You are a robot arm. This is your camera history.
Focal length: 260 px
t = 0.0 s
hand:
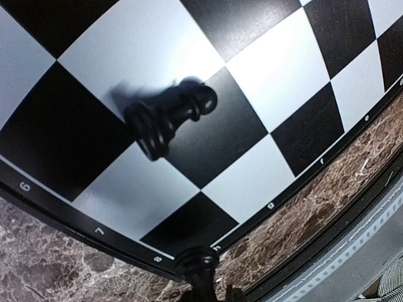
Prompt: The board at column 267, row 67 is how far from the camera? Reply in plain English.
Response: That's 7.6 cm.

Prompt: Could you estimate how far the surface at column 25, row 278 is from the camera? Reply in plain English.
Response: Roughly 10.6 cm.

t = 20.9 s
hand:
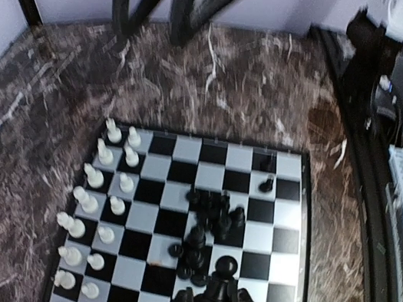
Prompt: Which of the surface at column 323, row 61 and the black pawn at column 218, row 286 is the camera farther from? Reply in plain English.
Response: The farther one is the surface at column 323, row 61.

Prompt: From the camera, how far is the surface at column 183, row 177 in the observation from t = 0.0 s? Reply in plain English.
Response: Maybe 8.7 cm.

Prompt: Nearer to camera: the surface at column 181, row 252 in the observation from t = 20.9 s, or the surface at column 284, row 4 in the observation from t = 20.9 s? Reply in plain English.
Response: The surface at column 181, row 252 in the observation from t = 20.9 s is nearer the lens.

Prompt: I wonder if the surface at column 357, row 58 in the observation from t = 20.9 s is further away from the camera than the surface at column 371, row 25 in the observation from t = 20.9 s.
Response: Yes

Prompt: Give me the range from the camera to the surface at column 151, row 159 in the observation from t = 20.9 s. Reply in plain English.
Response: 31.3 cm from the camera.

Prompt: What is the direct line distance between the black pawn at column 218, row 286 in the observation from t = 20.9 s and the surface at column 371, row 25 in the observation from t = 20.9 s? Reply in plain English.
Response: Roughly 39.5 cm.

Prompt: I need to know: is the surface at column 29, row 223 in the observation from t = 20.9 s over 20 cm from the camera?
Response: Yes

